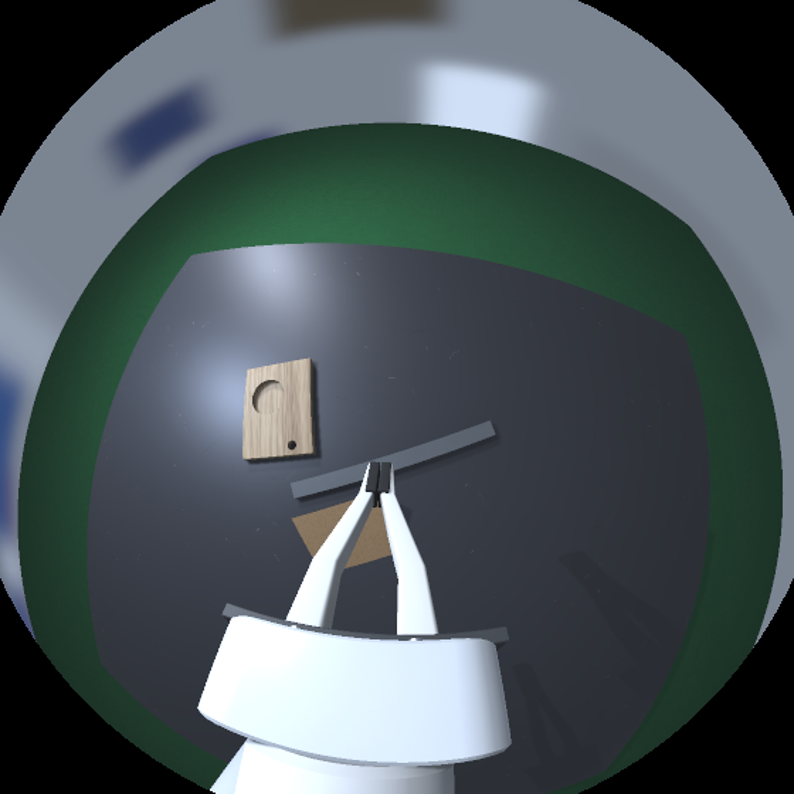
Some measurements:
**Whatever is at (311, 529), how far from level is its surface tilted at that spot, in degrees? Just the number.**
23

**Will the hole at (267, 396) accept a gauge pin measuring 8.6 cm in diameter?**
nope

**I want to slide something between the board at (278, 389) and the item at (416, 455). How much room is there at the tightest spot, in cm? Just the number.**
2.5

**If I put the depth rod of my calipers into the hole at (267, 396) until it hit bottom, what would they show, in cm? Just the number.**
0.7

